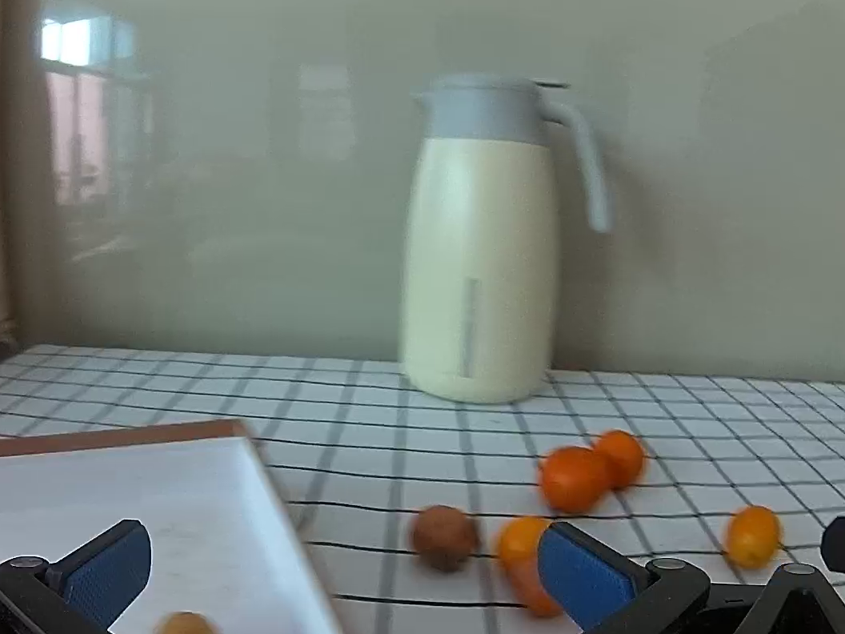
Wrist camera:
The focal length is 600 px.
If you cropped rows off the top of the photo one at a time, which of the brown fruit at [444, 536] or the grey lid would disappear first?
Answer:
The grey lid
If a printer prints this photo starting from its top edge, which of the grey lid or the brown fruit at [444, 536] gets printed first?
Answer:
The grey lid
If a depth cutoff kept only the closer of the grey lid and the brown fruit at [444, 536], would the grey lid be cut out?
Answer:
Yes
